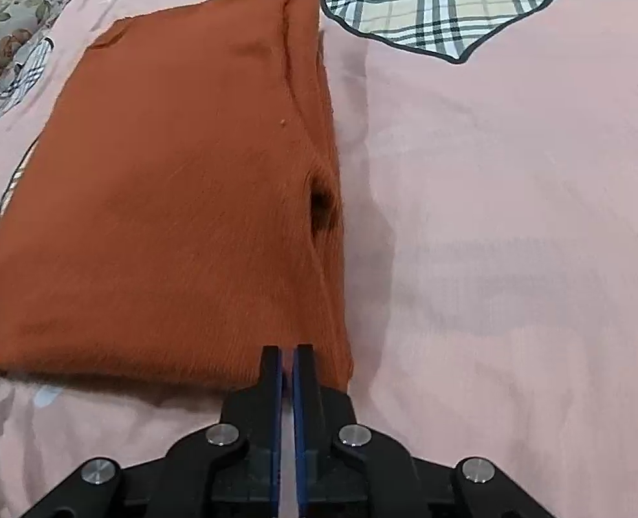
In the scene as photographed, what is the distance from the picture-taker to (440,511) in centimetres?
6.4

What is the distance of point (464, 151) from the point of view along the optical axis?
0.162 meters

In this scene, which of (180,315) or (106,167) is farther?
(106,167)

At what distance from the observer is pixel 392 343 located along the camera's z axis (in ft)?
0.430

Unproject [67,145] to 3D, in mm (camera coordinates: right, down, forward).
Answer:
(-163, -75, 215)

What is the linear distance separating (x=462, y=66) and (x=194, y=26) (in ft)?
0.631

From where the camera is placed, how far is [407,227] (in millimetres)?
154

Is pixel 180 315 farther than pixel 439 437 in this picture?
Yes

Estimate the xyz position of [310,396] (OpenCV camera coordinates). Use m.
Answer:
(-0.002, 0.034, 0.095)

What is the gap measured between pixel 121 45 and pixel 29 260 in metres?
0.217

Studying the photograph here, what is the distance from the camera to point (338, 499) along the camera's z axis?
0.064 meters

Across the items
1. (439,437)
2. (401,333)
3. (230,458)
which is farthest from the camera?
(401,333)

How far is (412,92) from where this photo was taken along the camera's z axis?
0.644 ft

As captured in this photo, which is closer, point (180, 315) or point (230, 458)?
point (230, 458)

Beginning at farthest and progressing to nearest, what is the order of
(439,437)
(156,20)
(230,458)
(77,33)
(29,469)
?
(77,33) → (156,20) → (29,469) → (439,437) → (230,458)

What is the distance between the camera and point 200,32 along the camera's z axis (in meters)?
0.240

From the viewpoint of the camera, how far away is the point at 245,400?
95 mm

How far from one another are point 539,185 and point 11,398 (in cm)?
29.5

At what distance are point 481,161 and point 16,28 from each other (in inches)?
27.96

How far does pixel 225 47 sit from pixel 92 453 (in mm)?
241

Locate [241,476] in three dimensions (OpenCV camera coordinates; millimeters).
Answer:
(-14, 43, 69)

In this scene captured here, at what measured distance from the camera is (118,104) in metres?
0.220

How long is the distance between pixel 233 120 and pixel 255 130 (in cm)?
1.7
